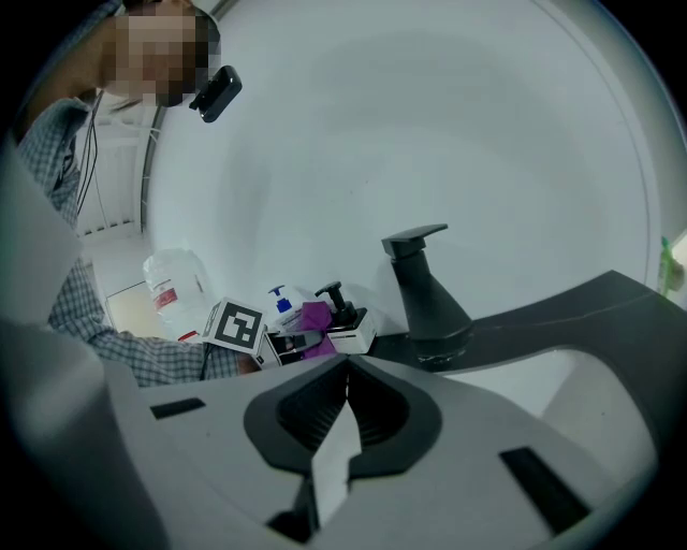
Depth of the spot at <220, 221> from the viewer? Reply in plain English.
Roughly 440 mm from the viewpoint.
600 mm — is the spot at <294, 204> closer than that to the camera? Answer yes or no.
Yes.
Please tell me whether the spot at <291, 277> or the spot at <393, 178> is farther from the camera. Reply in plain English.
The farther one is the spot at <291, 277>.
